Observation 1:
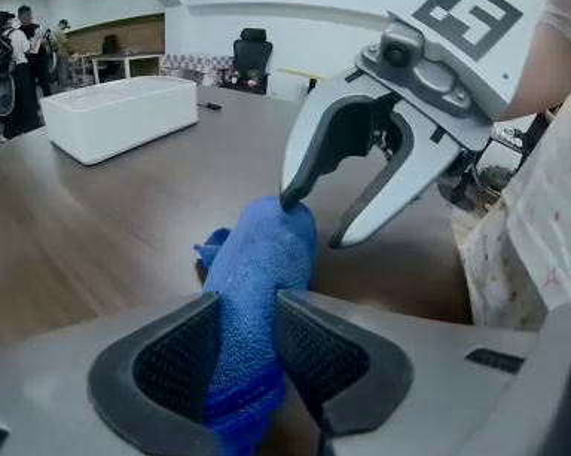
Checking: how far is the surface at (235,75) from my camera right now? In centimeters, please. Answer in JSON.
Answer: {"result_cm": 232.6}
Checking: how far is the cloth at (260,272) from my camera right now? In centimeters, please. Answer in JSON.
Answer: {"result_cm": 12.8}
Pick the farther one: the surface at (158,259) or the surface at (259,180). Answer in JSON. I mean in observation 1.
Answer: {"result": "surface at (259,180)"}
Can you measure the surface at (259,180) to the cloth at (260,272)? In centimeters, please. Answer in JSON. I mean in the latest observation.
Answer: {"result_cm": 18.9}
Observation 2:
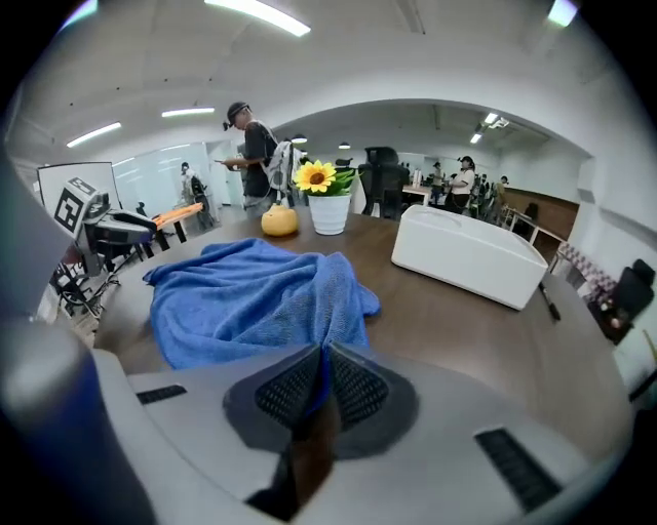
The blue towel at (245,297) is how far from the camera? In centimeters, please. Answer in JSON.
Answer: {"result_cm": 16.3}
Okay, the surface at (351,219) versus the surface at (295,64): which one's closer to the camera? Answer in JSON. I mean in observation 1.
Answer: {"result": "surface at (351,219)"}
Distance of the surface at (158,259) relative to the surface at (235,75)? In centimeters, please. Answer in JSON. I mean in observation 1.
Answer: {"result_cm": 292.2}
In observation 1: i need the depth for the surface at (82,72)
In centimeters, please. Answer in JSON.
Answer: {"result_cm": 271.1}
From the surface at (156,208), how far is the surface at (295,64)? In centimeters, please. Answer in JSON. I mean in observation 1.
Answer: {"result_cm": 284.9}
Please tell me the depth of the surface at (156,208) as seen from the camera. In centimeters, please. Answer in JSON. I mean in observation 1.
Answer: {"result_cm": 21.8}
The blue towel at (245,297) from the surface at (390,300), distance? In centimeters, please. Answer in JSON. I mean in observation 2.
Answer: {"result_cm": 18.0}
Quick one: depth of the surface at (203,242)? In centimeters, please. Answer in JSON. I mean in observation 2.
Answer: {"result_cm": 38.6}
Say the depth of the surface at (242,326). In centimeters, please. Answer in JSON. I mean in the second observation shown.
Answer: {"result_cm": 14.1}
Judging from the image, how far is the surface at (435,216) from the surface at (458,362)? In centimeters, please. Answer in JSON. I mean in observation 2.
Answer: {"result_cm": 24.4}
